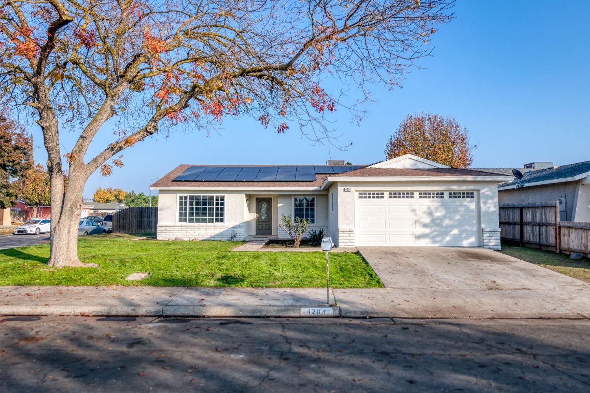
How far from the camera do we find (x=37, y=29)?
27.5 ft

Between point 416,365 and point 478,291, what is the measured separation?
4.34 m

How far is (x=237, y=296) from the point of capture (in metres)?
7.26

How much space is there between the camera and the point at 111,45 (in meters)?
9.60

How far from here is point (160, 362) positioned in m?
4.17

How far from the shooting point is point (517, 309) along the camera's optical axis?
6492 millimetres

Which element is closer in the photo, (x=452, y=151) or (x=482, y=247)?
(x=482, y=247)

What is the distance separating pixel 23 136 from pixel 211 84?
32.9m

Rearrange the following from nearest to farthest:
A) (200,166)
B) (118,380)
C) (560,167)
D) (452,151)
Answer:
(118,380) → (560,167) → (200,166) → (452,151)

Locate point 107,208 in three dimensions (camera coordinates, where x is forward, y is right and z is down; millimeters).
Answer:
(67438, -35084, 2246)

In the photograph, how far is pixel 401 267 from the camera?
9.98 metres

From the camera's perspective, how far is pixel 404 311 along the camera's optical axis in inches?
253

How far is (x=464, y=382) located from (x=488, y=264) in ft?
25.9

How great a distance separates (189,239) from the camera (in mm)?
18406

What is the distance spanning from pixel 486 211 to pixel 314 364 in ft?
38.5

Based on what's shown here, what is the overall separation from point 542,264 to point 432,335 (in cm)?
753

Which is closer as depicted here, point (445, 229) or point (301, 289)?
point (301, 289)

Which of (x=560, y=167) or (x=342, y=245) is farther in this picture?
(x=560, y=167)

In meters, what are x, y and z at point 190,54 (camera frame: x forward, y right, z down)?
(9.75, -2.83, -3.83)

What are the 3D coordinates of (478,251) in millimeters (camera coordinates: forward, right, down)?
(12492, 6349, 1916)

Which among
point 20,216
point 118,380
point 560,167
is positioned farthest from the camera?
point 20,216

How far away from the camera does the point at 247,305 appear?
21.7 ft

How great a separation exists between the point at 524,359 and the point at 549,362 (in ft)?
0.79
